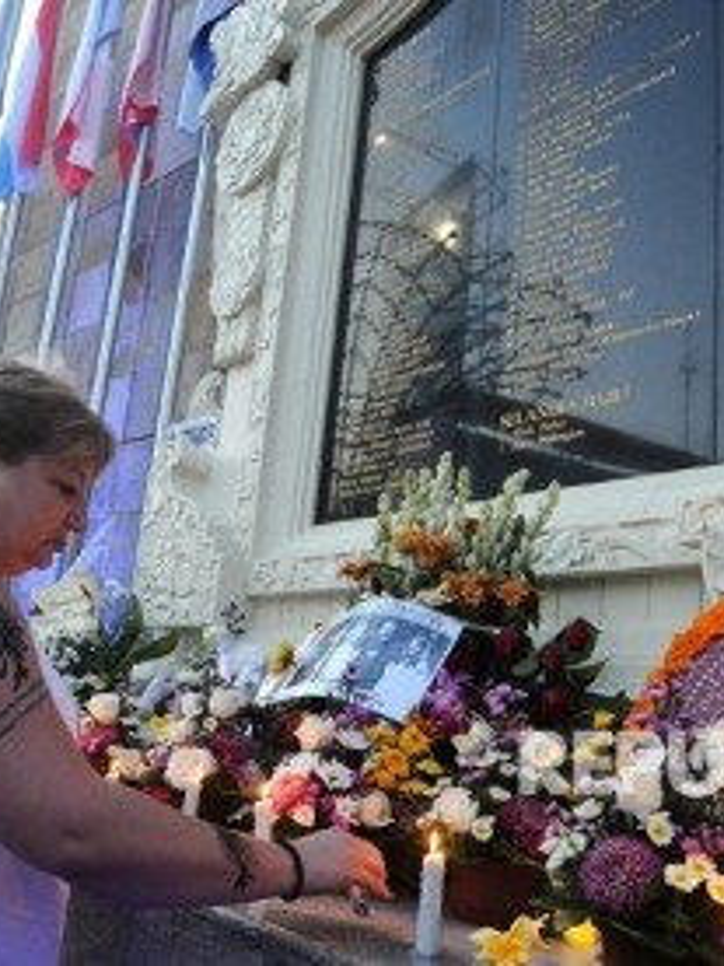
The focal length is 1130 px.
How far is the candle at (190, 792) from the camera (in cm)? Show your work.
Opposite edges: (197, 773), (189, 816)
Real span: about 10.2 cm
Span in the image = sqrt((197 - 189)^2 + (816 - 773)^2) = 44 px
Distance from the camera = focal length * real span / span in the image = 1130 * 10.2 / 44 = 262.0 cm
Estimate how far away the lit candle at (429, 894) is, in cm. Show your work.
Opposite edges: (435, 830), (426, 958)
Real span: about 22.6 cm
Span in the image = sqrt((435 - 426)^2 + (958 - 830)^2) = 128 px
Distance from the camera = focal length * real span / span in the image = 1130 * 22.6 / 128 = 199.5 cm
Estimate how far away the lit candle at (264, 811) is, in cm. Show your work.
Opposite edges: (266, 782), (265, 840)
Real span: about 11.2 cm
Span in the image = sqrt((266 - 265)^2 + (840 - 782)^2) = 58 px
Distance from the camera = focal length * real span / span in the image = 1130 * 11.2 / 58 = 218.2 cm
